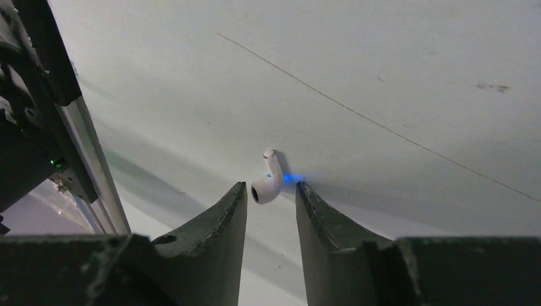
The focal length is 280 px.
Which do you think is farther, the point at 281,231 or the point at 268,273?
the point at 268,273

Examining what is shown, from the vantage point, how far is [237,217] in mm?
103

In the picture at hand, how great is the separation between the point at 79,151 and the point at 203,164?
0.509ft

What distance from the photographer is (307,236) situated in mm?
103

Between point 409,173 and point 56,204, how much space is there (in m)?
0.531

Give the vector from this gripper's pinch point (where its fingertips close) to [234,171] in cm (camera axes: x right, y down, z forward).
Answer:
(-2.3, -0.7, 1.7)

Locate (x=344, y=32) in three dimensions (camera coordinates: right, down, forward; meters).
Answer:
(0.023, -0.038, 0.086)

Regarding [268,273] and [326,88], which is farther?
[268,273]

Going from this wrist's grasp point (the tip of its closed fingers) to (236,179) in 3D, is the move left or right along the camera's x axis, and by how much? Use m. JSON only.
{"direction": "left", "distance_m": 0.022}

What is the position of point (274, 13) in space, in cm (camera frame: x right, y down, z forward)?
(0.1, -4.7, 9.1)

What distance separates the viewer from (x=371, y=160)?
116 mm

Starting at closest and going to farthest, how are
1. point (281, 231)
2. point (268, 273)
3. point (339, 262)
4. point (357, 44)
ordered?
point (339, 262), point (357, 44), point (281, 231), point (268, 273)

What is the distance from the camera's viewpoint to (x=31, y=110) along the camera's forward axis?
0.698 feet

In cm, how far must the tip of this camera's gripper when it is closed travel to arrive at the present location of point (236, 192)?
3.4

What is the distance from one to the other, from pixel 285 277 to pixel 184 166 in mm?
142

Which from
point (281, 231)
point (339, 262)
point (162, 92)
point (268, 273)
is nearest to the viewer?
point (339, 262)

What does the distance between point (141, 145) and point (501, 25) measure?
0.198m

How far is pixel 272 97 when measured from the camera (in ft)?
0.381

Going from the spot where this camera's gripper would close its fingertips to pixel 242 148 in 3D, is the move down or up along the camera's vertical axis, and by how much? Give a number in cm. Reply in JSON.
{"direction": "up", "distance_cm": 2.0}

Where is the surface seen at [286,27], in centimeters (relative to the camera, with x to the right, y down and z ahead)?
(0.5, -4.3, 9.3)

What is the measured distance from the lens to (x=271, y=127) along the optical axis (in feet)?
0.422

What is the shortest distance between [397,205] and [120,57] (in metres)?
0.156

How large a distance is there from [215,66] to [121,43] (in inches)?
2.12

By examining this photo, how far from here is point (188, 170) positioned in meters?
0.190

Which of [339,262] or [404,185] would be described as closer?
[339,262]

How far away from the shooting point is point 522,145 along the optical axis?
0.086 meters

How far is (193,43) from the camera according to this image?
11.4cm
